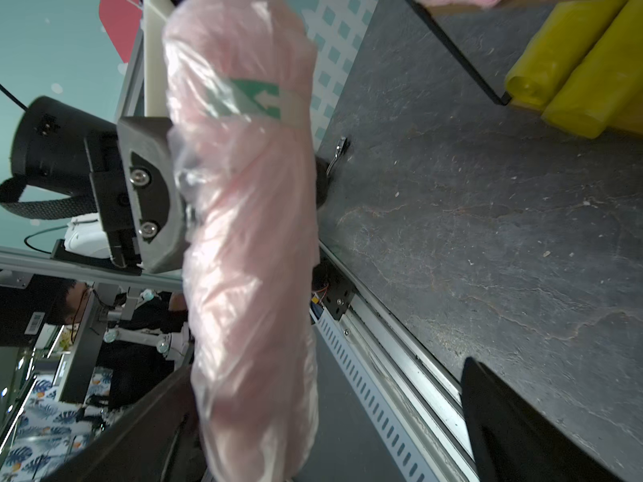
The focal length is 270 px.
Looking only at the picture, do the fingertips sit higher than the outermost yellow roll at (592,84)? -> no
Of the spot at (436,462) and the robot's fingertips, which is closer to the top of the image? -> the robot's fingertips
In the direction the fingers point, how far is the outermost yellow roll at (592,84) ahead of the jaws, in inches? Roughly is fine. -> ~8 in
